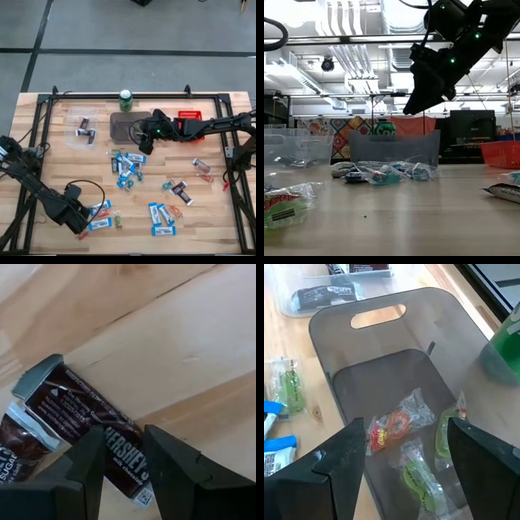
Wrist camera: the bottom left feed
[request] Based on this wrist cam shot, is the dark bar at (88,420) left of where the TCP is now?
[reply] Yep
